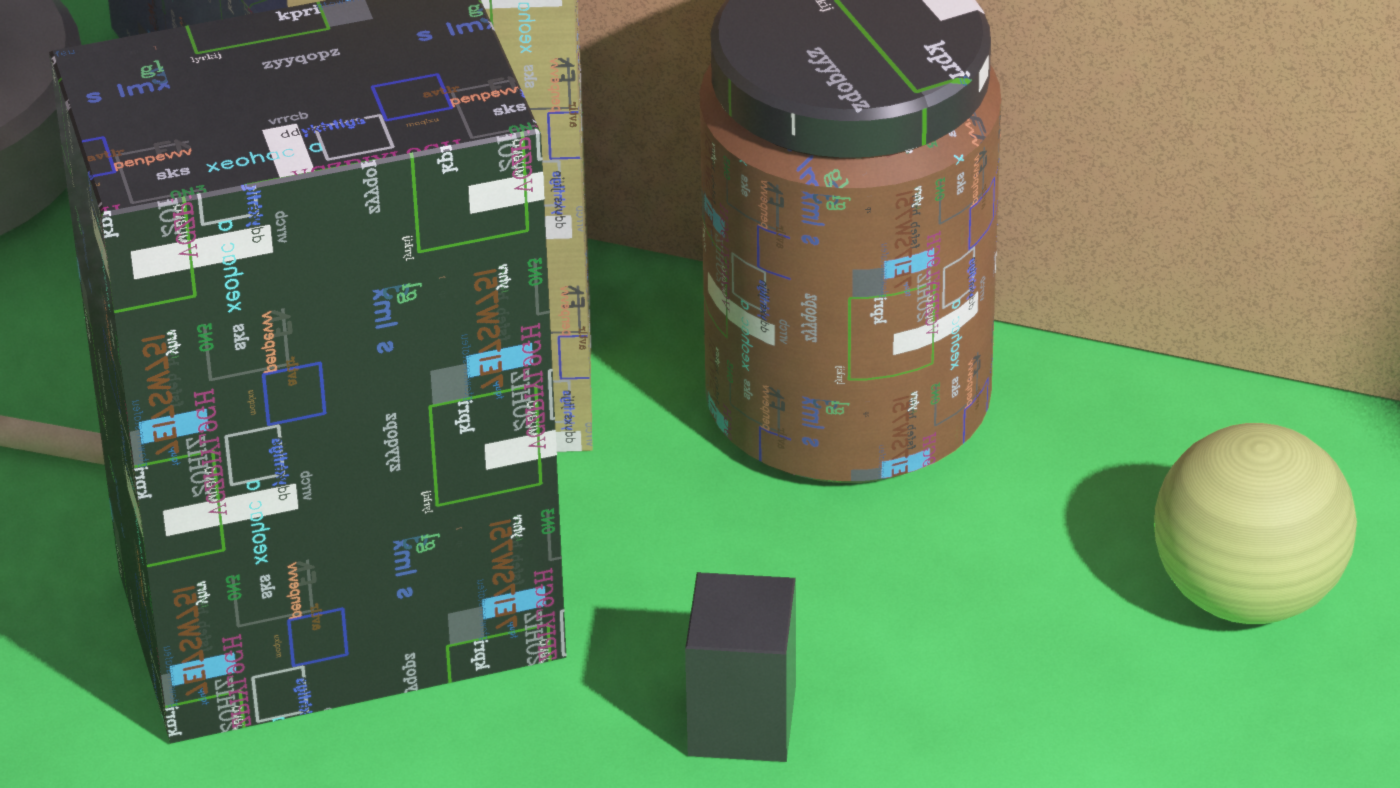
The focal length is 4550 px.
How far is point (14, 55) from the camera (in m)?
1.255
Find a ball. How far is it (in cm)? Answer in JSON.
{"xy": [1255, 523], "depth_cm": 109.2}
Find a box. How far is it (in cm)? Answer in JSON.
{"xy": [318, 353], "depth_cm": 103.5}
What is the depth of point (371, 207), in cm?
101.3
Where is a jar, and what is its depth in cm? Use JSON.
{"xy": [849, 231], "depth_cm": 110.6}
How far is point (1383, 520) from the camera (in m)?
1.153
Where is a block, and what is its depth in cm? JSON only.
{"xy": [741, 666], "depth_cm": 107.2}
